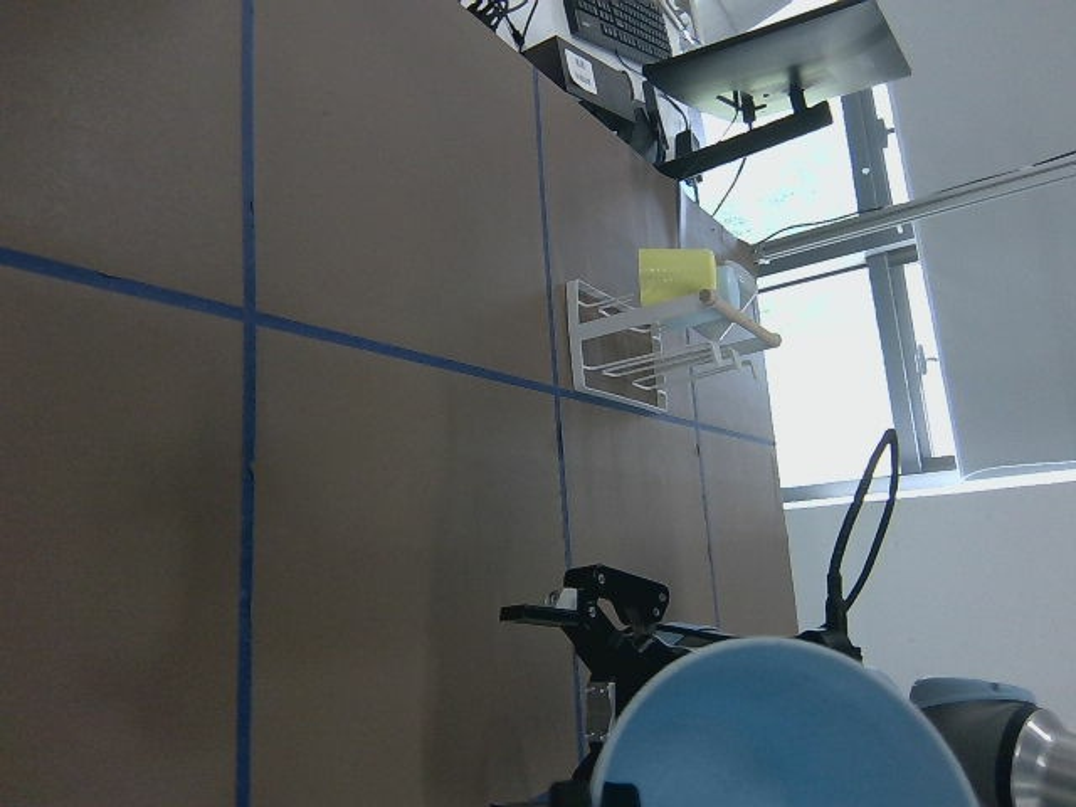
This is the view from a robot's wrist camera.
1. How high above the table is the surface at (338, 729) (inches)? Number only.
0.0
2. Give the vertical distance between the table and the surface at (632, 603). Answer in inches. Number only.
7.9
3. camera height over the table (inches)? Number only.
17.2
